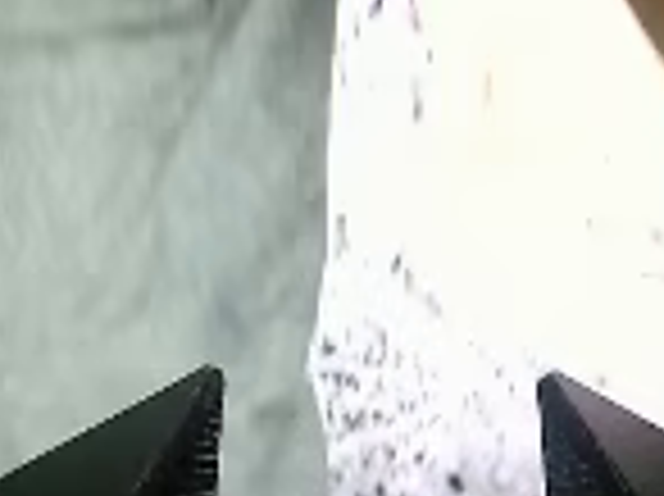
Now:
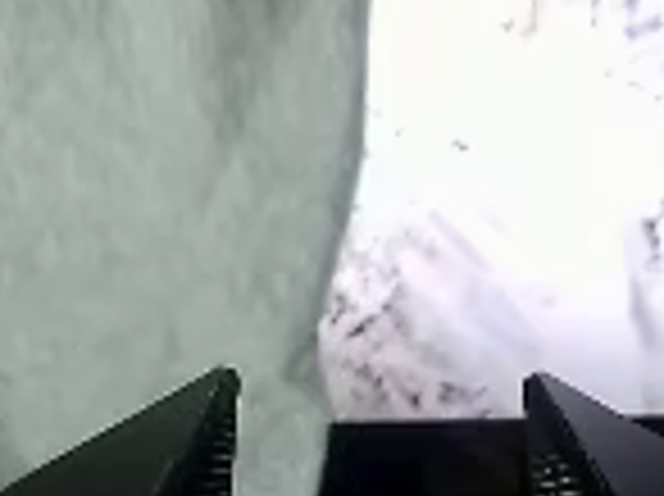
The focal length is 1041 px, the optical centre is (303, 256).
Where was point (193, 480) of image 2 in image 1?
on the gripper
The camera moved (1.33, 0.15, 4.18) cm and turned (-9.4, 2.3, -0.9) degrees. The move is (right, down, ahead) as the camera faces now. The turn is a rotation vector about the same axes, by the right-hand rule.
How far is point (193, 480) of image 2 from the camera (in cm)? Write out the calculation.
Match in image 1: it moves with the camera, so can't triangulate
Depth by eye ≈ 14.2 cm
